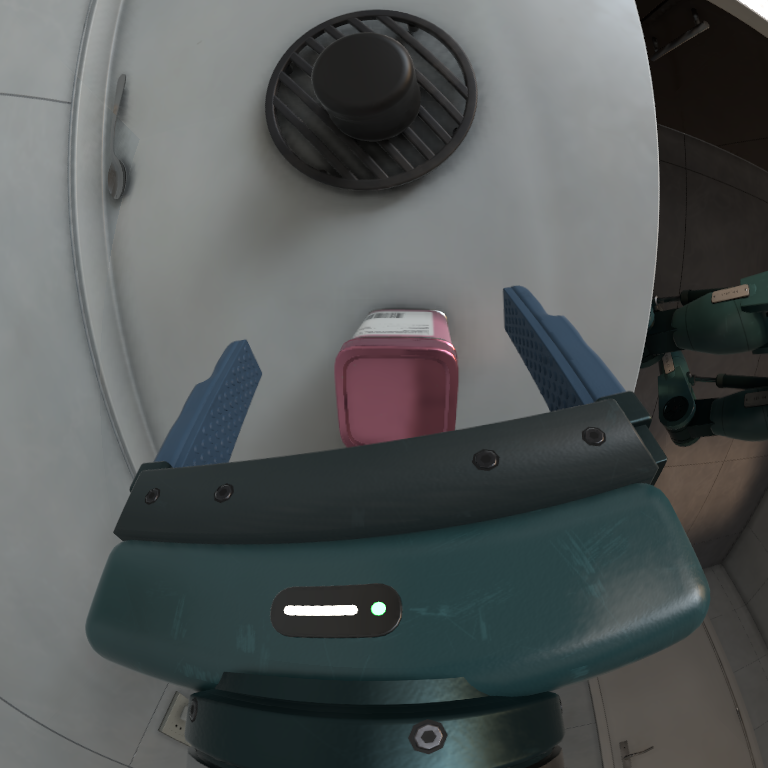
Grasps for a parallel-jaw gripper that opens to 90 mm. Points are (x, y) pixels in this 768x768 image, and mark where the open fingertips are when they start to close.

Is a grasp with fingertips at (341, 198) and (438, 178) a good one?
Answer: No

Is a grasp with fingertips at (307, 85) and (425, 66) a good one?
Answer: Yes

